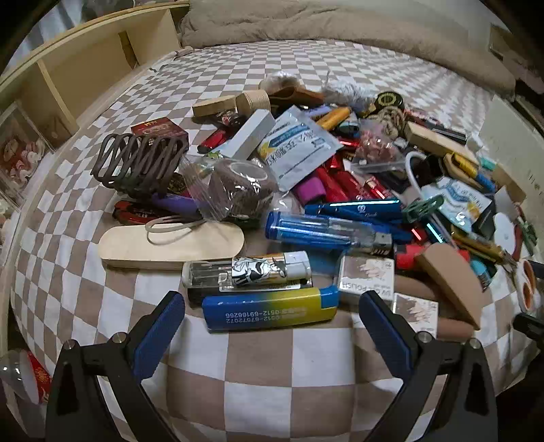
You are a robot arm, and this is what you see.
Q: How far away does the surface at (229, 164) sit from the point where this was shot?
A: 0.137 metres
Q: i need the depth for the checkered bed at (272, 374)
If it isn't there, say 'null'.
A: 0.101 metres
